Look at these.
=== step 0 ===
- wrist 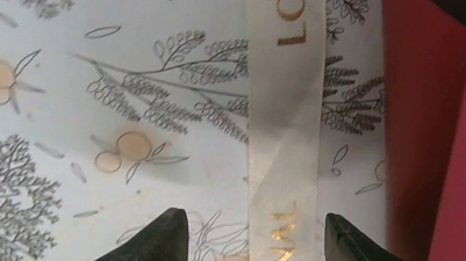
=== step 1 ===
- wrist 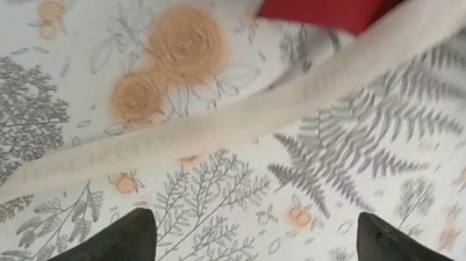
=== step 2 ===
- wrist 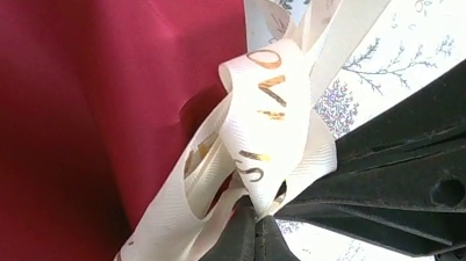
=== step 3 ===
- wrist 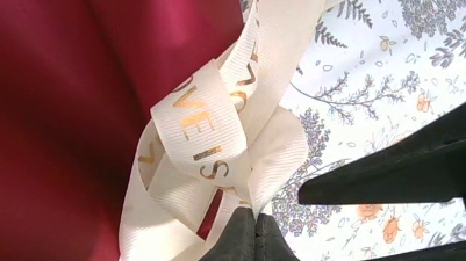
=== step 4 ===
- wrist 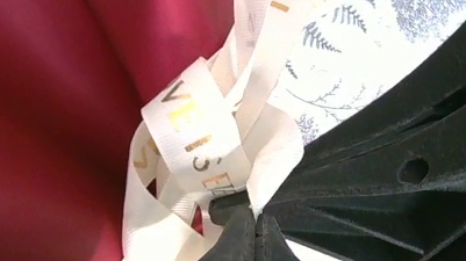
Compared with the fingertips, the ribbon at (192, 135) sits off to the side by 1.9 cm left.
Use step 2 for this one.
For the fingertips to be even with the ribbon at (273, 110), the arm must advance 0.7 cm.
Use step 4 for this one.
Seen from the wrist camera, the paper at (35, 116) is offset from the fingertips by 8.8 cm left.
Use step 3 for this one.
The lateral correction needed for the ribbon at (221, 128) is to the left.
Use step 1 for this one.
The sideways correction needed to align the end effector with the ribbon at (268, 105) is 0.7 cm right.
